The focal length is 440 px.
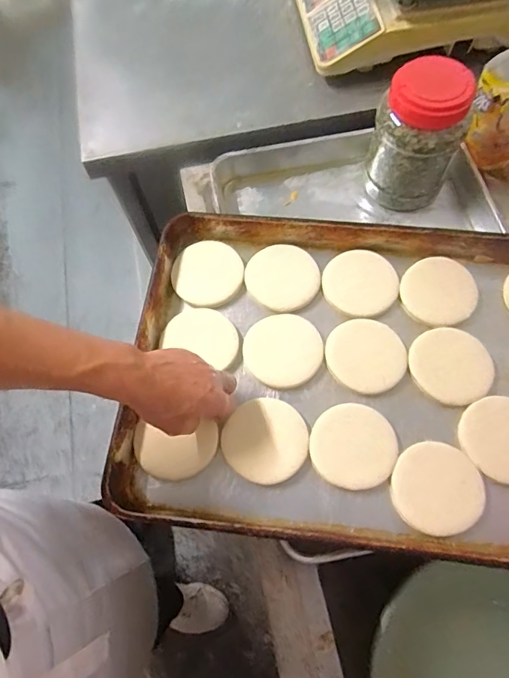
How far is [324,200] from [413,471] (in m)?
0.457

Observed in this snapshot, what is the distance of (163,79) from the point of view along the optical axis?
81.8 centimetres

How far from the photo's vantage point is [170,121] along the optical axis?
0.785 m

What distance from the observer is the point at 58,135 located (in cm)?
185.5

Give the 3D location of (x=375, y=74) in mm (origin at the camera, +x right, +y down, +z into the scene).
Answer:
(228, -497, 833)

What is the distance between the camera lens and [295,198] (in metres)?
0.760

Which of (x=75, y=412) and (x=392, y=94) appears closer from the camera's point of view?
(x=392, y=94)

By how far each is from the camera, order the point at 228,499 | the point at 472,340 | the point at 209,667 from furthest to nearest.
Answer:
the point at 209,667
the point at 472,340
the point at 228,499

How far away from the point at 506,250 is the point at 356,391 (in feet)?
0.991

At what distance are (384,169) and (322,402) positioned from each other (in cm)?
38.5

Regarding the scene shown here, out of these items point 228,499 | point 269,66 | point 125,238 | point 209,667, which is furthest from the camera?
point 125,238

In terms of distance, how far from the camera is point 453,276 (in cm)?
62.1

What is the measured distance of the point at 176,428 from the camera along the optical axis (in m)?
0.472

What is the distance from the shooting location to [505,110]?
2.275ft

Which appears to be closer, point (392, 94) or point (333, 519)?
point (333, 519)

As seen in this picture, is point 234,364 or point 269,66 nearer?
point 234,364

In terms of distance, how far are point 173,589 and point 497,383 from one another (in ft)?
3.160

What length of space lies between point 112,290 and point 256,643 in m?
1.309

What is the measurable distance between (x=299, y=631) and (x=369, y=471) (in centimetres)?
20.2

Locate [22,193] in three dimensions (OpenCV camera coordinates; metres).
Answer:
(-0.924, -0.578, 1.764)

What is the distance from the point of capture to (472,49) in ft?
2.734

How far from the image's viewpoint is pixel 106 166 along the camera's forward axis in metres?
0.785

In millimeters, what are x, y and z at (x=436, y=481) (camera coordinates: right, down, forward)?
(208, 162, 507)
